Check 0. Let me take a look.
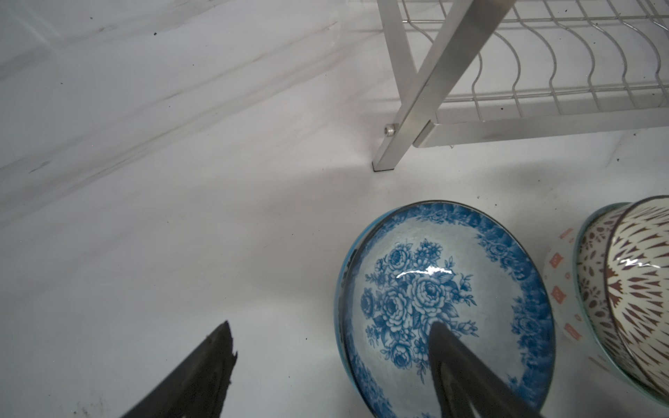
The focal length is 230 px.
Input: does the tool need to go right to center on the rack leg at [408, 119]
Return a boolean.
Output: true
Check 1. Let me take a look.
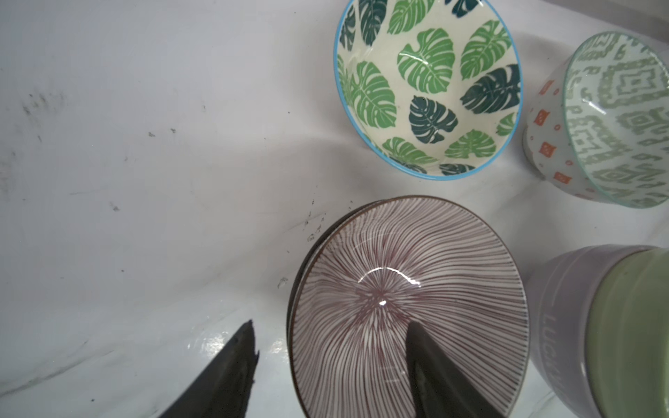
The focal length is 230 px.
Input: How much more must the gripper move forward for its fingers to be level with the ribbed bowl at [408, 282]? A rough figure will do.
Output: 5 cm
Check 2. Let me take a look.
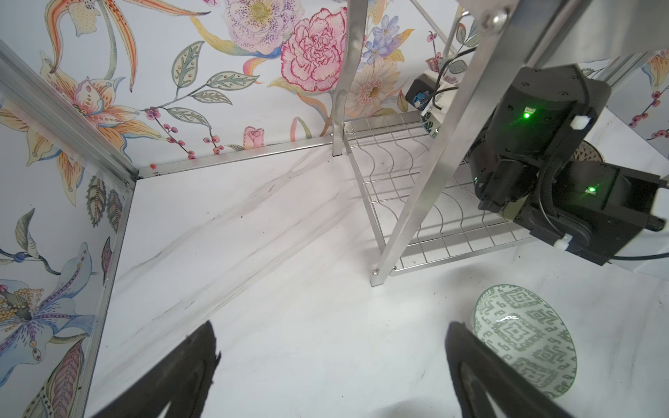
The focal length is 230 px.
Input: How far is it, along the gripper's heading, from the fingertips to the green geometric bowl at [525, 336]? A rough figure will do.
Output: 15 cm
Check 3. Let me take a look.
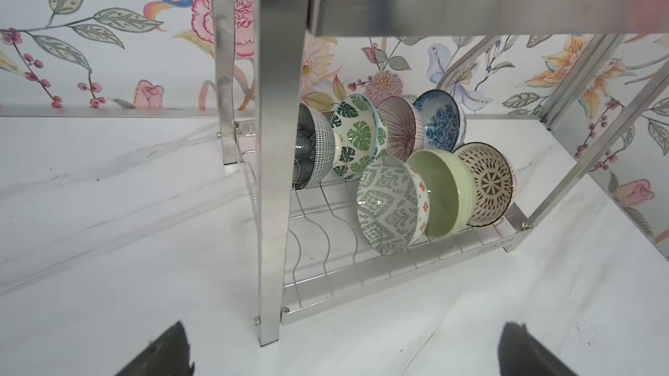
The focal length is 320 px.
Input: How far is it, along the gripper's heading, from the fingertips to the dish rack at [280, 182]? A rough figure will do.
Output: 10 cm
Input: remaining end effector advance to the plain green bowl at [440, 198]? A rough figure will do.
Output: 28 cm
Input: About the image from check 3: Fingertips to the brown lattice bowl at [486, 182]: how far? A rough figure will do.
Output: 41 cm
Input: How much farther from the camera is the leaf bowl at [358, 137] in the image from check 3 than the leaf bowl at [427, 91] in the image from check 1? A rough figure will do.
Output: 34 cm
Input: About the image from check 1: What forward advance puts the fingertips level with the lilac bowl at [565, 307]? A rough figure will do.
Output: 4 cm
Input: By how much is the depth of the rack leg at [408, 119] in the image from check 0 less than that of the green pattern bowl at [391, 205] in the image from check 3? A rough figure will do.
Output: 30 cm
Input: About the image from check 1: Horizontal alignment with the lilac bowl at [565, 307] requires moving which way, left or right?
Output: right
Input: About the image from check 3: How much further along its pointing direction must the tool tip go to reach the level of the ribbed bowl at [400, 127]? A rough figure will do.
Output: 42 cm
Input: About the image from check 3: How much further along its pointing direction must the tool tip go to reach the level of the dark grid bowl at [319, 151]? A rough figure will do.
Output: 31 cm
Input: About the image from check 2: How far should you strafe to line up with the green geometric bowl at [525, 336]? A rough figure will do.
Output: 28 cm to the right
